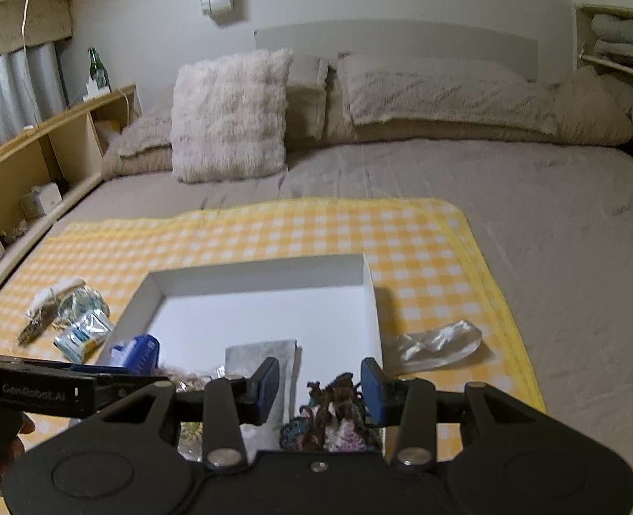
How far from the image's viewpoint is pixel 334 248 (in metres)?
0.502

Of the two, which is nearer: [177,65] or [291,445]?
[291,445]

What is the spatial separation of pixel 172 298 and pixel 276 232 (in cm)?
20.9

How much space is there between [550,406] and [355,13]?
4.198 feet

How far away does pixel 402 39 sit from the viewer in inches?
39.27

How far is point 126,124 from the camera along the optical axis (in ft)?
3.796

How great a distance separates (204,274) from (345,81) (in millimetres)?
787

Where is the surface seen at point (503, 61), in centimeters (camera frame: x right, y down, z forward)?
(75.1, -82.3, 98.1)

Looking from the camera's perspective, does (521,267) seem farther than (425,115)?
No

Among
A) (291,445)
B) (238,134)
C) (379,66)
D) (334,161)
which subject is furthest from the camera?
(379,66)

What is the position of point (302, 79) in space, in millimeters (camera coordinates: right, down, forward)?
(-46, -561, 908)

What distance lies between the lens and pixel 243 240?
556 mm

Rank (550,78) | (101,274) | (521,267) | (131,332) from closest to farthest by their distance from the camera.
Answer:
1. (131,332)
2. (521,267)
3. (101,274)
4. (550,78)

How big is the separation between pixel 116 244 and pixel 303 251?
0.436 meters

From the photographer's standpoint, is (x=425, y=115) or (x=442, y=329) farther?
(x=425, y=115)

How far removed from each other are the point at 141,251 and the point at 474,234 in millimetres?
616

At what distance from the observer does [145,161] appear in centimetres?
92.7

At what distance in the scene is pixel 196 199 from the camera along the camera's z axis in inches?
29.27

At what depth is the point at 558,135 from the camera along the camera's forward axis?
78.1 cm

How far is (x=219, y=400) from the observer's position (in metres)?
0.077

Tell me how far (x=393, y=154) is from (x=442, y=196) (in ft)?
0.879

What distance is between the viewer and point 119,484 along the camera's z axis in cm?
3.8

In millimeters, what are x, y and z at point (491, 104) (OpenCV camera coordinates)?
(519, -474, 797)
